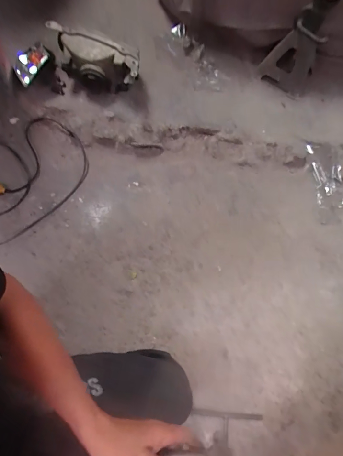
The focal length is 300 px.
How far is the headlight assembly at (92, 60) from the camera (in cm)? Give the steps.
Endpoints: (44, 24), (139, 70)
Real size ~ 33.9 cm
Apparent size = sqrt((139 - 44)**2 + (70 - 24)**2) = 106 px
Distance from the camera = focal length * real size / apparent size = 300 * 33.9 / 106 = 95.9 cm
